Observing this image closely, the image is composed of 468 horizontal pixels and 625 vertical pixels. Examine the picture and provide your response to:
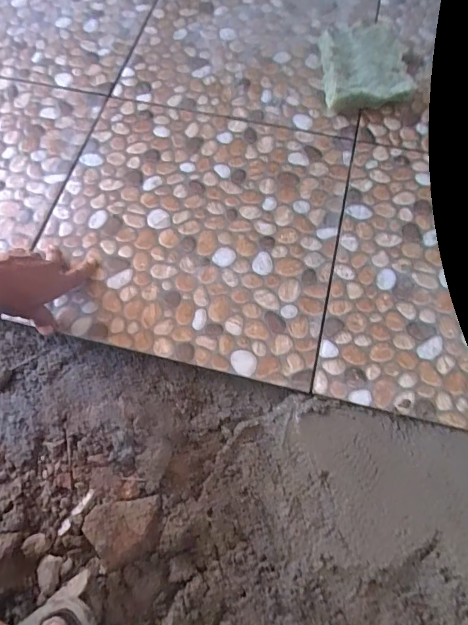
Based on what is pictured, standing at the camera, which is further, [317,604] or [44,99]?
[44,99]

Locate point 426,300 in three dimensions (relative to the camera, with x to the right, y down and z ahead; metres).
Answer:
(0.249, -0.015, 0.533)

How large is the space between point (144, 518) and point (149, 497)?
0.075 feet

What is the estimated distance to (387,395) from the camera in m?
0.486

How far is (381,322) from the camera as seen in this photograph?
52.2cm

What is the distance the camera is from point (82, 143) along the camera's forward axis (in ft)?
2.054

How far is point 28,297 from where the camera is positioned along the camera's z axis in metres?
0.443

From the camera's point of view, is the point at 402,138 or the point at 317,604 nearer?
the point at 317,604

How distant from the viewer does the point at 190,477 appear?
1.610ft

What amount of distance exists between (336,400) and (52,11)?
83.1 cm

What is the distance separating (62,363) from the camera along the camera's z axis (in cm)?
53.0

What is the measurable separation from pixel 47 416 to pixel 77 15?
0.697 m

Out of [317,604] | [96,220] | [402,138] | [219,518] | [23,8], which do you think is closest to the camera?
[317,604]

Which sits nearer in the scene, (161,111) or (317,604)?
(317,604)

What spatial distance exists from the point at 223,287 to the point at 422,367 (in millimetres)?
265

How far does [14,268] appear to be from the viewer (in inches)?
16.81

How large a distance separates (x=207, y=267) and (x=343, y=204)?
218 millimetres

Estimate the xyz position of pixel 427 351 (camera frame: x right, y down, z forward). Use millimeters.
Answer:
(238, 48, 507)

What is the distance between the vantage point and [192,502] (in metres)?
0.478

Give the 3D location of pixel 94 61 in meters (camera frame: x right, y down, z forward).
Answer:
(-0.237, -0.427, 0.702)

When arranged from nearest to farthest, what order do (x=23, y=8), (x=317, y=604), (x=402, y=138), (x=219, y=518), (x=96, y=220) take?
(x=317, y=604) → (x=219, y=518) → (x=96, y=220) → (x=402, y=138) → (x=23, y=8)

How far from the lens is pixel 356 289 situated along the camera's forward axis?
540mm

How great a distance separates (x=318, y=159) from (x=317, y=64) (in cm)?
20.6
